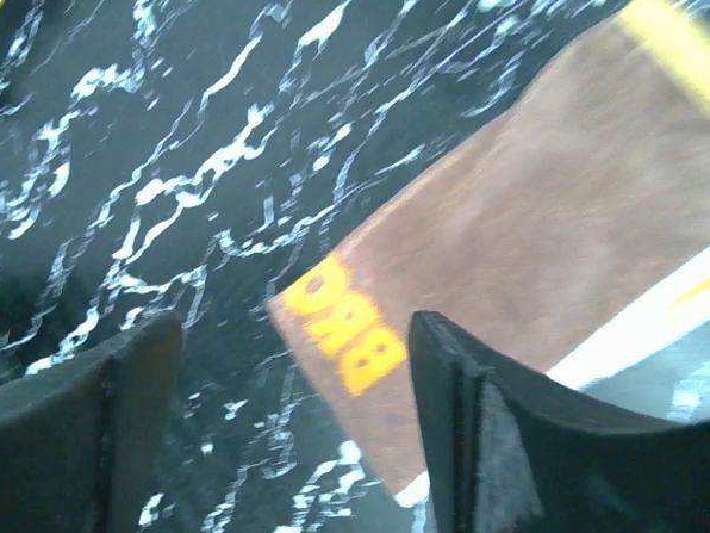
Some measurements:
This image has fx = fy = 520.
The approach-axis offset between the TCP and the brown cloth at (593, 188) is 9.6 cm.
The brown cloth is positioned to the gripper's right.
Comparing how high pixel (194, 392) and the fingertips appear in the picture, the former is lower.
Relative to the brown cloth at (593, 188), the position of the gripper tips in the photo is lower.
